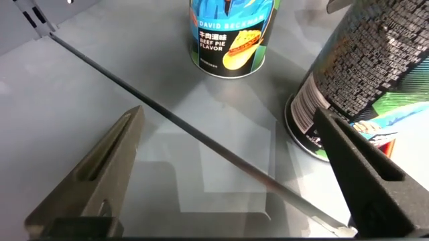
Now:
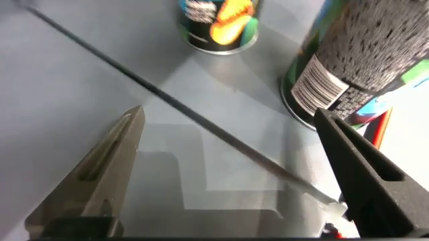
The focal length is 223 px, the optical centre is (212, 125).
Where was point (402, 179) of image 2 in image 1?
on the gripper
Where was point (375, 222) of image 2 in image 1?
on the gripper
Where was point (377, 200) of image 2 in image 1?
on the gripper
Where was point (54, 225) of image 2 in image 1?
on the gripper
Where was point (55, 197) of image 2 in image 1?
on the gripper
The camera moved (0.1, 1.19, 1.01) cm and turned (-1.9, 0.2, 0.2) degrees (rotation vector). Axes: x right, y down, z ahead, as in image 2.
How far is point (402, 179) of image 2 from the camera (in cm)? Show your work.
Match in image 1: it moves with the camera, so can't triangulate
Depth ~ 8.0 cm
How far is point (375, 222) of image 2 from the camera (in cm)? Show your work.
Match in image 1: it moves with the camera, so can't triangulate
Depth ~ 7.9 cm
